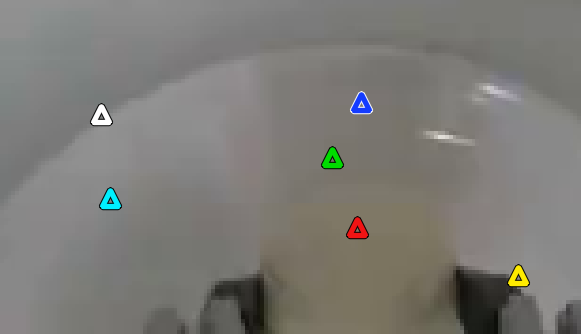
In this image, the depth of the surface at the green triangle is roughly 24 cm.
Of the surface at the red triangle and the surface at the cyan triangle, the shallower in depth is the surface at the red triangle.
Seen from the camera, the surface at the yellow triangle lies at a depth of 25 cm.
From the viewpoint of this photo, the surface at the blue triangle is 23 cm away.
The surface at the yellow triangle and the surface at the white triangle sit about 16 cm from each other.
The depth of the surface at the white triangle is 24 cm.
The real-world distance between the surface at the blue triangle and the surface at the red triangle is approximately 6 cm.
